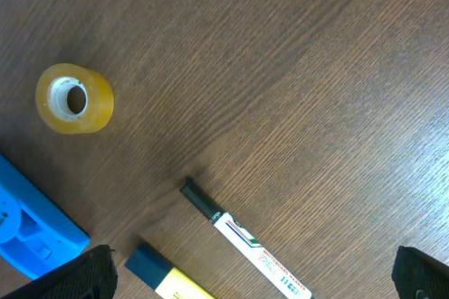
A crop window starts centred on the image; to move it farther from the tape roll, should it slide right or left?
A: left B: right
B
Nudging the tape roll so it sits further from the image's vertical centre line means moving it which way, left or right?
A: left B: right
A
